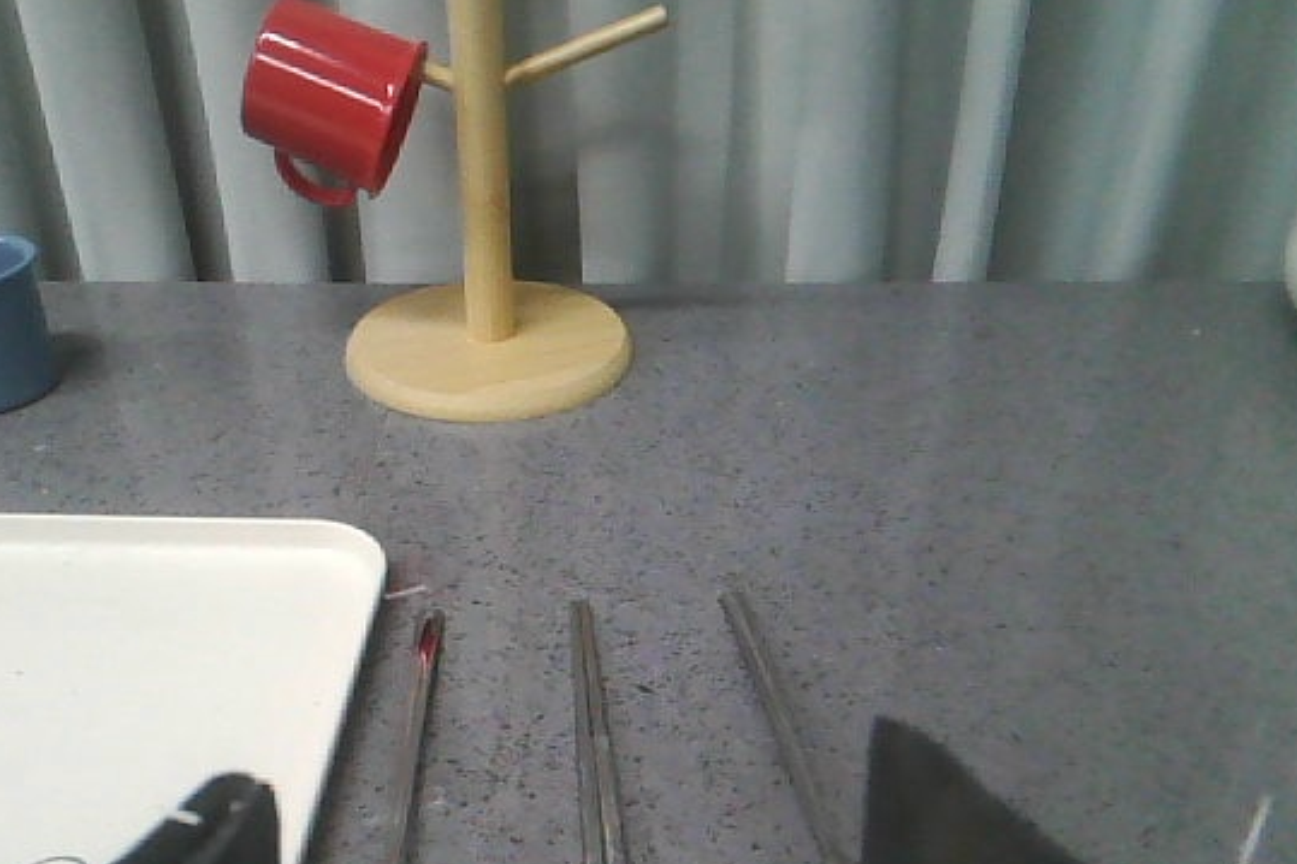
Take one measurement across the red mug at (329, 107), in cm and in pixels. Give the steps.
Physical span ≈ 7.1 cm
Edge pixels: (247, 77), (403, 134)
Apparent span = √((403 - 247)² + (134 - 77)²) = 166 px
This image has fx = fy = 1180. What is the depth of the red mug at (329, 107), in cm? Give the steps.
Depth = focal length · physical span / apparent span = 1180 · 7.1 / 166 = 50.5 cm
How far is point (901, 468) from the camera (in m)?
0.520
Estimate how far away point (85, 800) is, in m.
0.367
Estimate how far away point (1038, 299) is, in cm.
66.3
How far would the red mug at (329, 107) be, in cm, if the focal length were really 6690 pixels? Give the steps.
Depth = focal length · physical span / apparent span = 6690 · 7.1 / 166 = 286.1 cm
